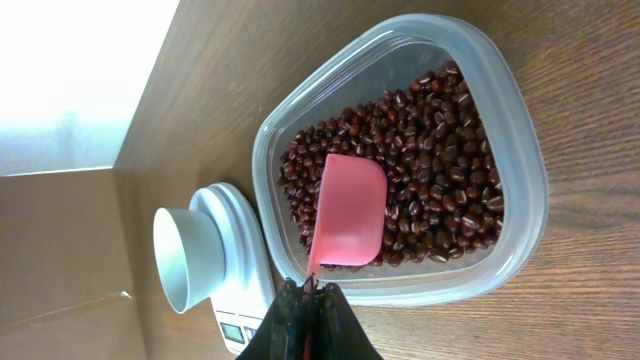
- the pink scoop seen at [350, 220] breadth: 0.024 meters
- the pink scoop seen at [350, 220] longest visible dimension: 0.038 meters
- the scale seen at [243, 295] depth value: 0.374 meters
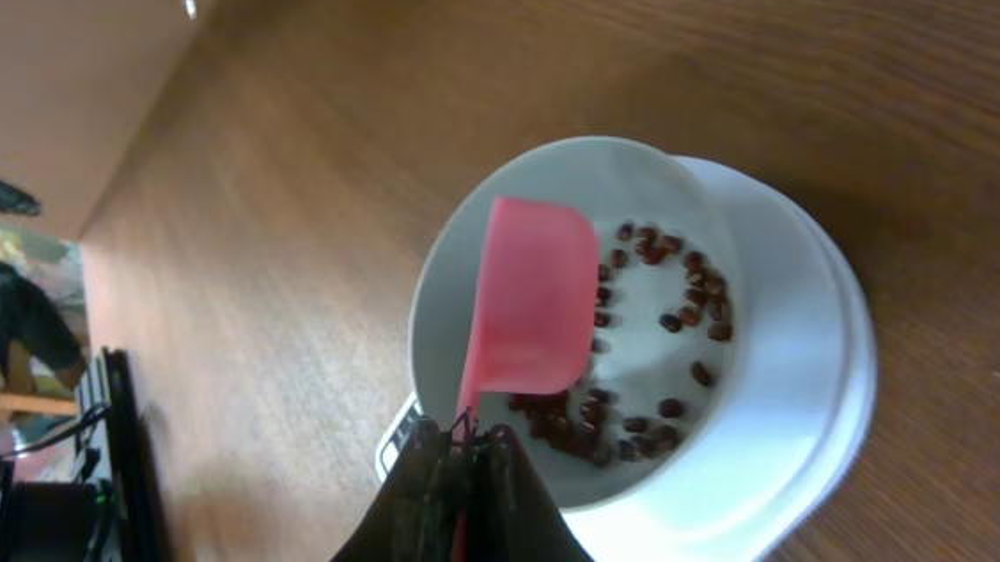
- the pink scoop depth value: 0.111 meters
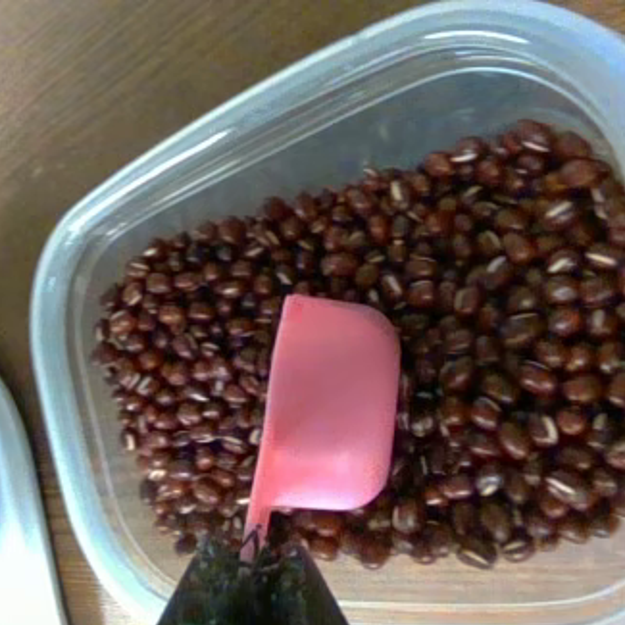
- the bowl seen at [460, 68] depth value: 0.107 meters
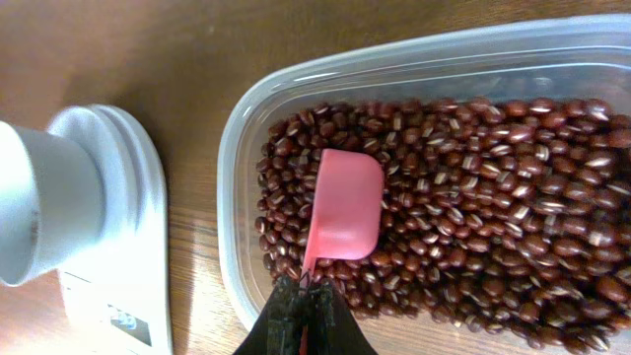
- the pink scoop seen at [349, 183] depth value: 0.114 meters
